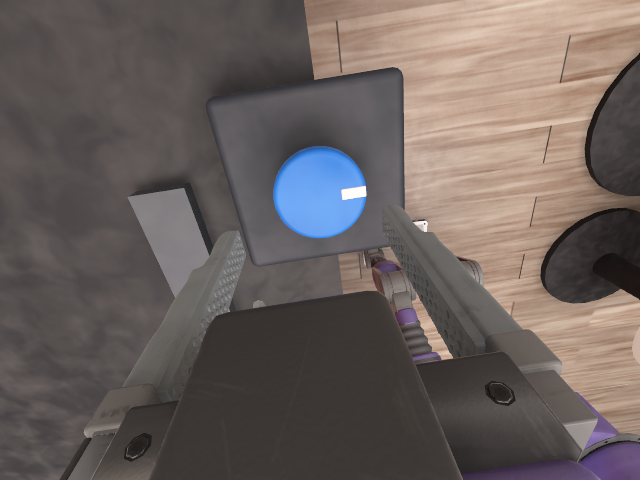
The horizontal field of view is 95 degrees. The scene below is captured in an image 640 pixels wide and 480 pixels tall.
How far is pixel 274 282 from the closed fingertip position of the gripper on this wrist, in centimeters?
16.9

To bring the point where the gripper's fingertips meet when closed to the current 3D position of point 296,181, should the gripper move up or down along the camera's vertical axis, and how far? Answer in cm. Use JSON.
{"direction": "up", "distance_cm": 3.6}

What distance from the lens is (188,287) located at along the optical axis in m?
0.119

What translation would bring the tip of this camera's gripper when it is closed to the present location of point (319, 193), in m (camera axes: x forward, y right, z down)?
(0.040, 0.004, -0.028)

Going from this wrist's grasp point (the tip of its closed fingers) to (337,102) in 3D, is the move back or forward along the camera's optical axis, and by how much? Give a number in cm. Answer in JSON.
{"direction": "forward", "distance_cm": 4.8}

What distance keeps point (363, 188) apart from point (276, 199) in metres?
0.062

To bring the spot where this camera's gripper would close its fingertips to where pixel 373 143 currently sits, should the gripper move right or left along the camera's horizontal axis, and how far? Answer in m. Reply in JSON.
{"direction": "right", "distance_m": 0.047}

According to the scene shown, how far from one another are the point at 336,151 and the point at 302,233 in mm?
65

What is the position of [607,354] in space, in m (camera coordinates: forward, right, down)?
(1.700, 1.672, 0.666)

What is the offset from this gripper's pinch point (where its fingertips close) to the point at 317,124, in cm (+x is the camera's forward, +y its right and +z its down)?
(5.4, 0.3, -8.3)

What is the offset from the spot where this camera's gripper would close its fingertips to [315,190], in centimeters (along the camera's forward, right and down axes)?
(3.8, 0.1, -3.0)

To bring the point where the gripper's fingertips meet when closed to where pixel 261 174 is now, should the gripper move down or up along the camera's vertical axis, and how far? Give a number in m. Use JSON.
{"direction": "up", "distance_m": 0.048}

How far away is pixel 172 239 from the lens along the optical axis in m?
0.275

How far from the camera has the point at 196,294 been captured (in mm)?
113

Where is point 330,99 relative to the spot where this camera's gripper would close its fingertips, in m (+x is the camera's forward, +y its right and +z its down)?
(0.047, 0.012, -0.099)

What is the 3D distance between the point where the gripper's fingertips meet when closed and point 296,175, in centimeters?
5.3

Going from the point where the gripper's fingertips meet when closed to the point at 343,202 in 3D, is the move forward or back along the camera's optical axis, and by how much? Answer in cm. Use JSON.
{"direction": "forward", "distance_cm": 4.4}

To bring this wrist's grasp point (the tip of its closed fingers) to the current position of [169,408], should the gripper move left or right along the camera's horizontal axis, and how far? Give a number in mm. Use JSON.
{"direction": "left", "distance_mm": 26}

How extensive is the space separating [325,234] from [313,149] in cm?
6.3

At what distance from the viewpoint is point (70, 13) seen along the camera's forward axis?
20.7cm
